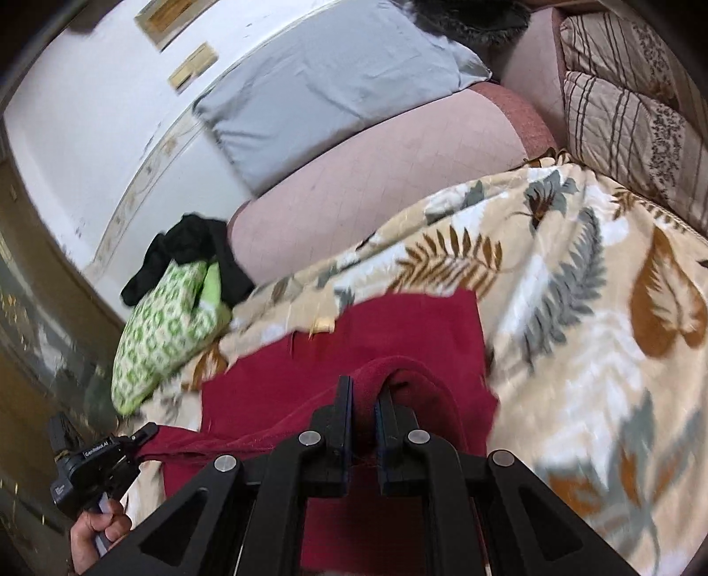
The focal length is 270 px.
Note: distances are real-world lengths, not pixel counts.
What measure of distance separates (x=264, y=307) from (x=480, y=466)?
1.700 ft

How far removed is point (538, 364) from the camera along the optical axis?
0.622 ft

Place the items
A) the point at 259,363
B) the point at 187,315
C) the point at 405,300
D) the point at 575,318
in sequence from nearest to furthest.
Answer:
the point at 575,318, the point at 405,300, the point at 259,363, the point at 187,315

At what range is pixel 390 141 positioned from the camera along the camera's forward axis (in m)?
0.436

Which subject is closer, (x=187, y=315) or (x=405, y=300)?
(x=405, y=300)

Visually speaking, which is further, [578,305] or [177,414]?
[177,414]

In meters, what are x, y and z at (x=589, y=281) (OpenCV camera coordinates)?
(0.233, -0.032, 0.199)

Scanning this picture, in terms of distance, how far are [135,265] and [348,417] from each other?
1203 mm

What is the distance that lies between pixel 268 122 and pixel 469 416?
0.657 metres

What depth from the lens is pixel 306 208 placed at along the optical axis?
1.622 ft

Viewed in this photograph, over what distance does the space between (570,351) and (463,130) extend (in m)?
0.412

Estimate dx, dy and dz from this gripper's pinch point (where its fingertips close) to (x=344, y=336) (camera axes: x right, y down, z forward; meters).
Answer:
(-0.016, -0.008, 0.214)

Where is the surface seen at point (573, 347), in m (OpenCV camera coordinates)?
(0.184, 0.029, 0.177)

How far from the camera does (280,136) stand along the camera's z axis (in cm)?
50.3

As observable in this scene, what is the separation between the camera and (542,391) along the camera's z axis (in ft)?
0.569

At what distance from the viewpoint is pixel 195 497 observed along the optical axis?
5.0 cm

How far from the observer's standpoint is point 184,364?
0.530 metres

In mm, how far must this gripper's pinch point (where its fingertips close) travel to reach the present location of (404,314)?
180

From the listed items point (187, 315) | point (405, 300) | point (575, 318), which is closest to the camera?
point (575, 318)

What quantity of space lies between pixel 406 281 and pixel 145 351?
0.585 m

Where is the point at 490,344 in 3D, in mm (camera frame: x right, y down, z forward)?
(118, 27, 220)

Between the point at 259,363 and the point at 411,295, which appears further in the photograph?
the point at 259,363

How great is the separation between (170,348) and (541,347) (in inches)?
25.00

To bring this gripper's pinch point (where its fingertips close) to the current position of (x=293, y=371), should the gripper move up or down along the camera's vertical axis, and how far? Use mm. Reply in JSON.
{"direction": "down", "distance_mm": 40}

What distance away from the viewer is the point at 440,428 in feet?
0.391

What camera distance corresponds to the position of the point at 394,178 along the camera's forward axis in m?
0.437

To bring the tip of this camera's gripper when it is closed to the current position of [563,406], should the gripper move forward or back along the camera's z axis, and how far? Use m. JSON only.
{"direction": "forward", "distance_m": 0.025}
